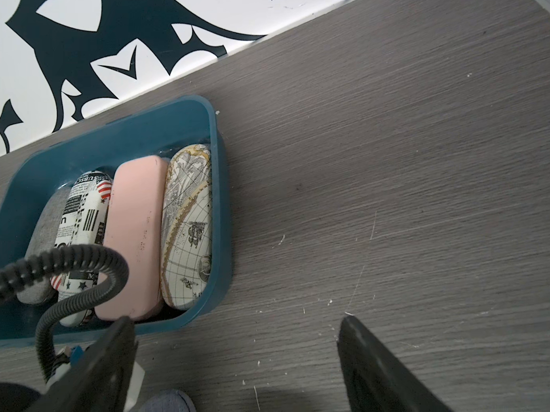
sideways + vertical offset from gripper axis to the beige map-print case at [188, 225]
Left by 53mm and down by 67mm

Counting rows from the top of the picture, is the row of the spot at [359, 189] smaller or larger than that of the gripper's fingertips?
Smaller

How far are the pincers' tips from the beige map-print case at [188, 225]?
Approximately 172mm

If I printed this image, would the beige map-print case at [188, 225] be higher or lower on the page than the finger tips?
Higher

